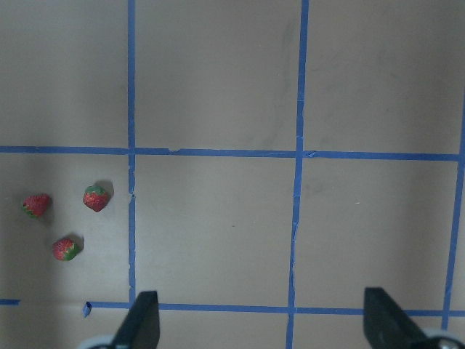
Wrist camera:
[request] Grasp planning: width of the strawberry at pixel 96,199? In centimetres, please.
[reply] Approx. 3.4cm
